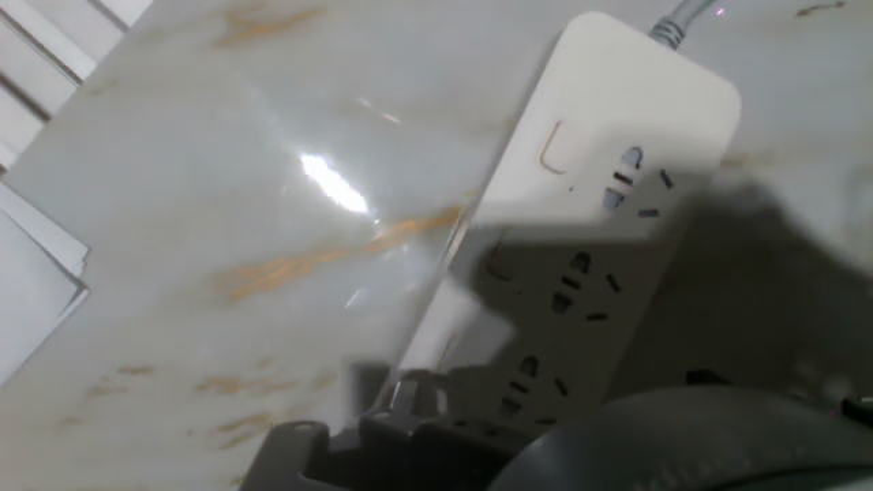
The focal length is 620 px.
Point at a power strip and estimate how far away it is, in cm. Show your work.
Location: (562, 250)
Edges: (485, 192), (660, 278)
Apparent size = sqrt((660 - 485)^2 + (278 - 192)^2) = 195 px
Real size: about 7.2 cm
Depth = focal length * real size / apparent size = 620 * 7.2 / 195 = 22.9 cm
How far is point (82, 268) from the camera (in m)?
0.239
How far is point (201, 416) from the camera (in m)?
0.245
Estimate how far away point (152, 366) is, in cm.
24.3
